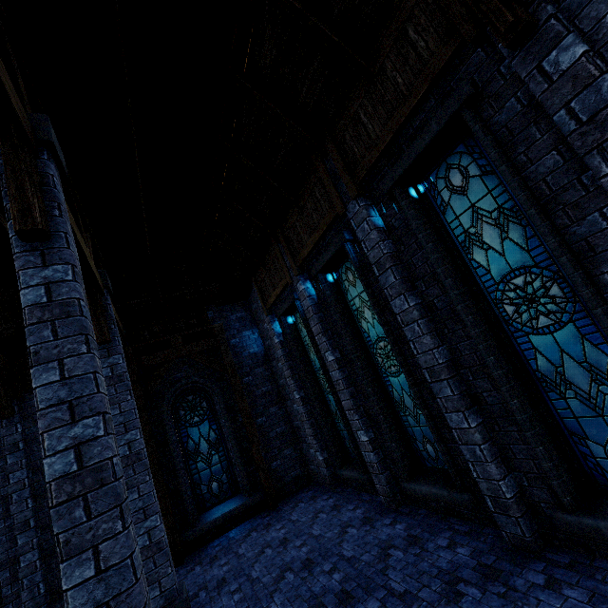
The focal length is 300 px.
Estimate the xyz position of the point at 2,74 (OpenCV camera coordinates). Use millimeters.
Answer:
(-2812, -2139, 2834)

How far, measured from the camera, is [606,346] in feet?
10.8

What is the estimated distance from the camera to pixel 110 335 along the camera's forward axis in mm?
6684

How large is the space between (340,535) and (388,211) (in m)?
6.61

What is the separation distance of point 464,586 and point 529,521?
1.23 m

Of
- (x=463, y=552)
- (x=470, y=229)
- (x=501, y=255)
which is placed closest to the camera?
(x=501, y=255)

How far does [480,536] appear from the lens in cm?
473

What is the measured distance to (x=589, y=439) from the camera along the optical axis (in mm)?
3611

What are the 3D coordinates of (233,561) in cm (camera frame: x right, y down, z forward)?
(-167, 608, 717)

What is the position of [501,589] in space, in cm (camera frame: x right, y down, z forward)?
(240, 348, 371)

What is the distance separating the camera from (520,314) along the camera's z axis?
13.0 ft

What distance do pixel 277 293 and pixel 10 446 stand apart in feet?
26.9

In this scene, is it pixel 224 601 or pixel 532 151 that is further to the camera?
pixel 224 601

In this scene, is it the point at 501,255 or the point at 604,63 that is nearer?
the point at 604,63

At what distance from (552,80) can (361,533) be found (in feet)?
24.9

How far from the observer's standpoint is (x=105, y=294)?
699cm

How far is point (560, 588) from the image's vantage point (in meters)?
3.42

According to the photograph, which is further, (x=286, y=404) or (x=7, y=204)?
(x=286, y=404)

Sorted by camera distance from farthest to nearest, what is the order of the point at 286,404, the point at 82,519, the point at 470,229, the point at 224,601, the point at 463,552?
the point at 286,404 > the point at 224,601 > the point at 463,552 > the point at 470,229 > the point at 82,519

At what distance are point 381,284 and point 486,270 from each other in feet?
5.33

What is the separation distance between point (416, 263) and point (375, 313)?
4.40ft

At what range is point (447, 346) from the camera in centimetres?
475

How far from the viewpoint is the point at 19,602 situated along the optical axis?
7184 mm
